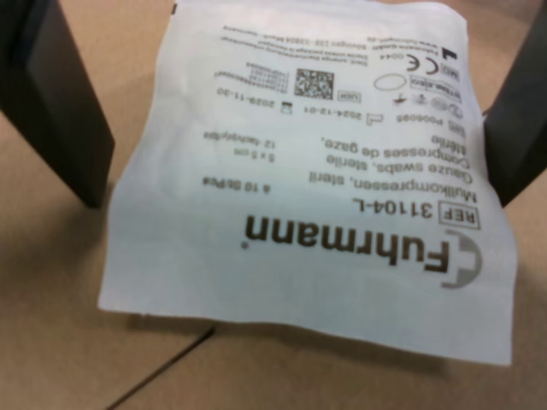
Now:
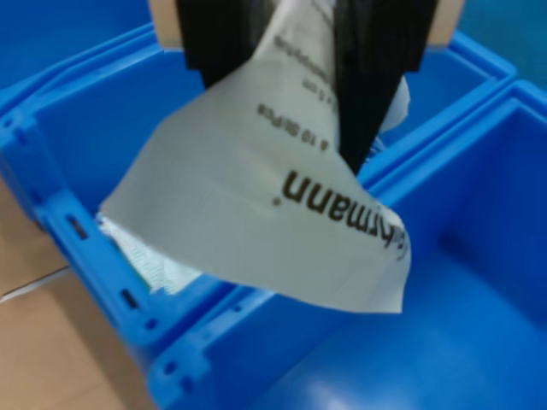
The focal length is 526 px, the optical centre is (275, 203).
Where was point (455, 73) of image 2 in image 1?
out of view
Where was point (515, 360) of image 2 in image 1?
out of view
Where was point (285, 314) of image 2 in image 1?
out of view
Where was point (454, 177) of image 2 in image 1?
out of view
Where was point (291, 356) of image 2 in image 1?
out of view
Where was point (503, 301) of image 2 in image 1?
out of view
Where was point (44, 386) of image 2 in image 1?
out of view
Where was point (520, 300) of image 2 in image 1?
out of view
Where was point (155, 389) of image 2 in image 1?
out of view
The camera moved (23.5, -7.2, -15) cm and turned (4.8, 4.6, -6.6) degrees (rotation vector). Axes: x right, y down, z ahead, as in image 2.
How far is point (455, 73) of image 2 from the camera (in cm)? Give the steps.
Match in image 1: out of view, so can't triangulate
Depth by eye ≈ 29.1 cm
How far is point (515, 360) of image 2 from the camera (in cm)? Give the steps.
Match in image 1: out of view, so can't triangulate
Depth by eye ≈ 30.6 cm
